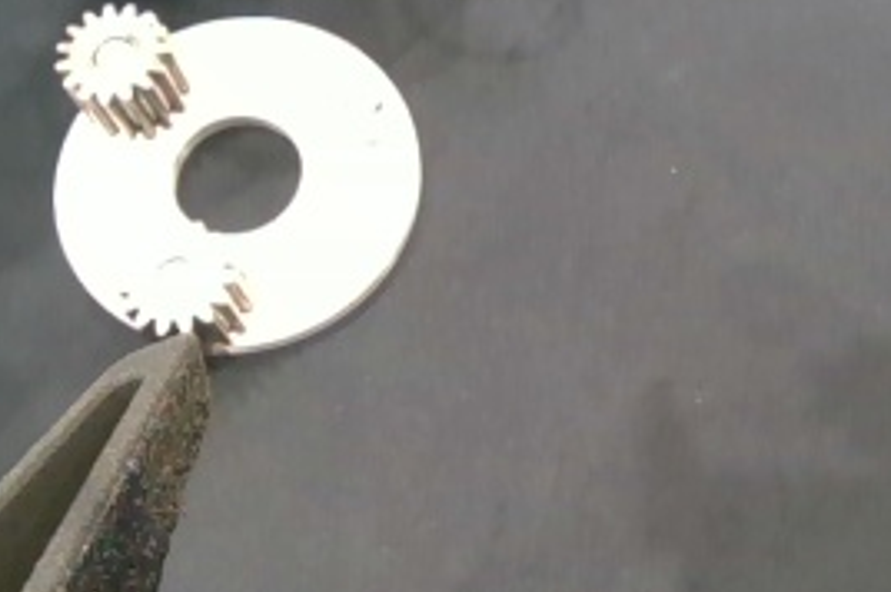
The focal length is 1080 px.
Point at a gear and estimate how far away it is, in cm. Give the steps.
Position in the image: (121, 71)
Opposite edges: (98, 15), (146, 136)
Span in pixels = sqrt((146 - 98)^2 + (136 - 15)^2) = 130 px
Real span: about 4.5 cm
Distance from the camera = focal length * real span / span in pixels = 1080 * 4.5 / 130 = 37.4 cm
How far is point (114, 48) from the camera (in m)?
0.394
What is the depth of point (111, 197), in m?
0.403
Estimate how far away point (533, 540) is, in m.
0.374
